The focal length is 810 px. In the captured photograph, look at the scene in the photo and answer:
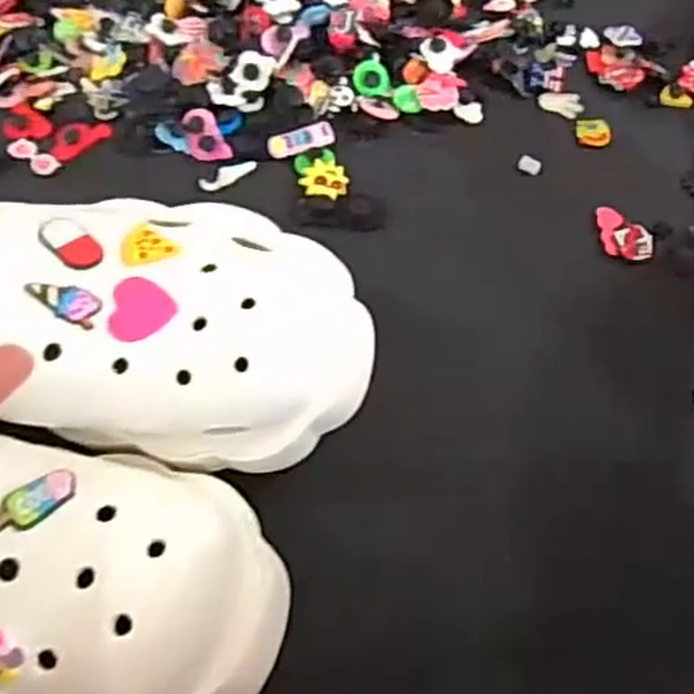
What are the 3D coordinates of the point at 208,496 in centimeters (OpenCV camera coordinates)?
(-5.3, 5.6, 35.4)

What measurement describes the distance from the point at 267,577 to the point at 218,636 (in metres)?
0.033

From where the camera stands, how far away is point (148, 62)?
0.542 meters

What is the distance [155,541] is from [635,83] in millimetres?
407

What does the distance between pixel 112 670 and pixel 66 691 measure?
0.055 feet

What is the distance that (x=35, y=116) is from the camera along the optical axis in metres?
0.534

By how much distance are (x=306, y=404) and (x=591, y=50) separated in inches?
13.54

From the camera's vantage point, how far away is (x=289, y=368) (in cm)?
36.4

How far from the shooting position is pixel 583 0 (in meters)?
0.564

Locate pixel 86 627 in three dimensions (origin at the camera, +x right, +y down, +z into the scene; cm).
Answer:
(-8.8, 9.3, 32.0)

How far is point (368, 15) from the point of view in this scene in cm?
54.0

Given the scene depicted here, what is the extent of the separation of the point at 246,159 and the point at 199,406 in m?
0.213

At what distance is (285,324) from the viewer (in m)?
0.365

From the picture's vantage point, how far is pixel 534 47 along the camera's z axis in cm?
53.4

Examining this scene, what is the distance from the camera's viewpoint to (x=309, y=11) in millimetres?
545

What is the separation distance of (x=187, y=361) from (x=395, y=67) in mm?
275

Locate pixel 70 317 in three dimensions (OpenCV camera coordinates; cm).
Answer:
(-11.0, -1.6, 34.8)

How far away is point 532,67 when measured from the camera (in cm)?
52.1
